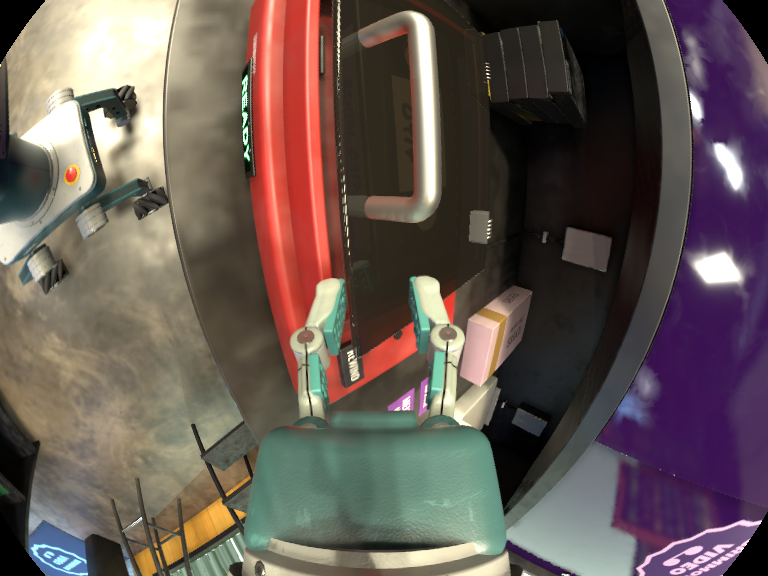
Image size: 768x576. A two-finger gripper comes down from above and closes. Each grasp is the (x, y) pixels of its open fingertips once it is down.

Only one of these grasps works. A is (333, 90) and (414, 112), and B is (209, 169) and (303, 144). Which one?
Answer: A

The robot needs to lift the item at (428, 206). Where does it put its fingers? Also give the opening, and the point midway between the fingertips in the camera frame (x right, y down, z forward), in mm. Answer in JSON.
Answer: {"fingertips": [[352, 110], [404, 120]], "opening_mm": 30, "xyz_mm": [-1, -68, 90]}

